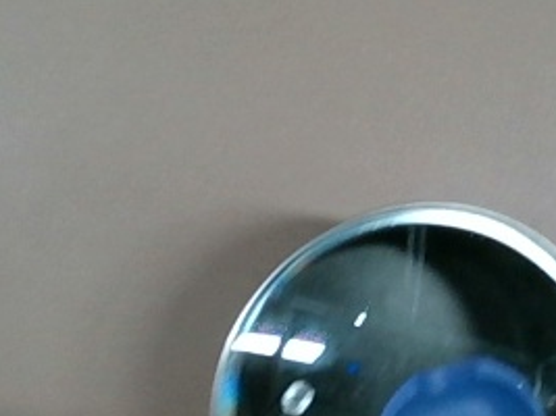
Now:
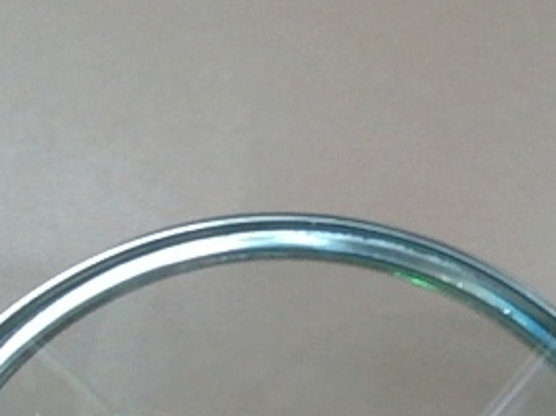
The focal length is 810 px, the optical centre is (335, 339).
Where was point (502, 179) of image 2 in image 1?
out of view
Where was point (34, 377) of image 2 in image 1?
out of view
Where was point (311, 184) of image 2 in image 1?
out of view
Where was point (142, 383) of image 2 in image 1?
out of view
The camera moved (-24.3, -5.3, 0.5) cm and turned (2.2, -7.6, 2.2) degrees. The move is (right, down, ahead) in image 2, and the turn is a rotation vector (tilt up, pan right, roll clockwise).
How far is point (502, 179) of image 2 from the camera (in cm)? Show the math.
In image 1: out of view, so can't triangulate
Estimated depth ~ 39.2 cm
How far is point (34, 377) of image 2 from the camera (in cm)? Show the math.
In image 1: out of view, so can't triangulate
Estimated depth ~ 37.4 cm
